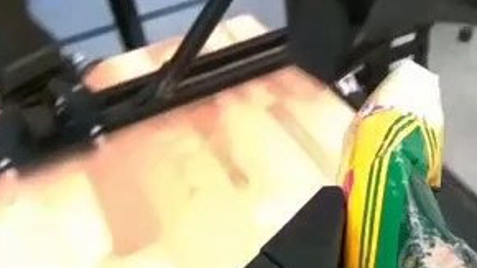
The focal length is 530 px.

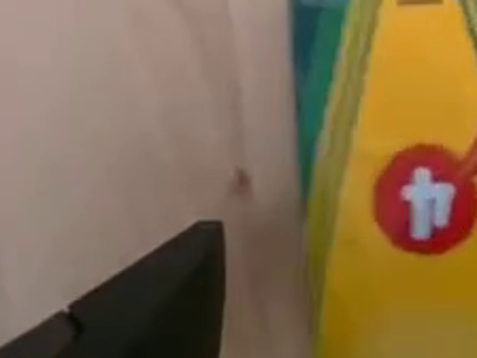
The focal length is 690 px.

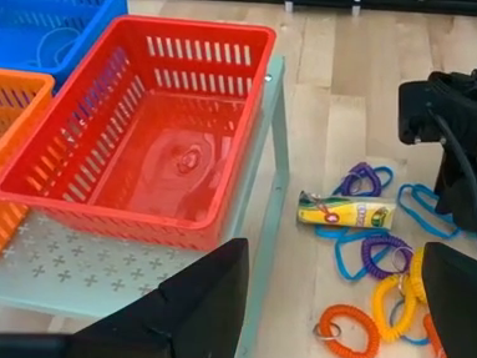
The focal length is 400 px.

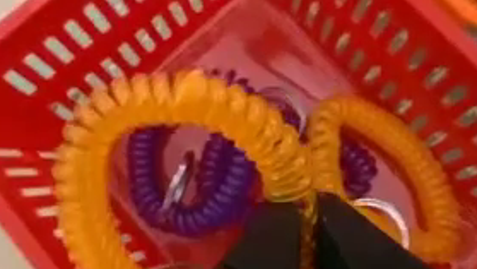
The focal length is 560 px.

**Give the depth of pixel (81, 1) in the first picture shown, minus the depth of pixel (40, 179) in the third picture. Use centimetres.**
258.8

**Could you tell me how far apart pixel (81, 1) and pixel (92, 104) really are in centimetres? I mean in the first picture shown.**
223.4

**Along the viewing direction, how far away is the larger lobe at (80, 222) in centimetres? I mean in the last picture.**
11.8

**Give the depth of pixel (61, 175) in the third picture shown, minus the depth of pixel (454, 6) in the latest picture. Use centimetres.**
11.4

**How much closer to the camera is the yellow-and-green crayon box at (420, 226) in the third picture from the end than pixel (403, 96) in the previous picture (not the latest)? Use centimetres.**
22.2

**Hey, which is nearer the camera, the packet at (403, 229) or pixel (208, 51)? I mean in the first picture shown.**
packet at (403, 229)

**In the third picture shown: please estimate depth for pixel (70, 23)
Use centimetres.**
36.5

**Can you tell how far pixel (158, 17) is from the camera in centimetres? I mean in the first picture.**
272.8

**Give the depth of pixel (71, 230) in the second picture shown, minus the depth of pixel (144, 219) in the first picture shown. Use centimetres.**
-50.7

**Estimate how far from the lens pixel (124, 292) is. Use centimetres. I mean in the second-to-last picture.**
23.2

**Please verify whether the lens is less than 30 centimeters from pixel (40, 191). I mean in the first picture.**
No.

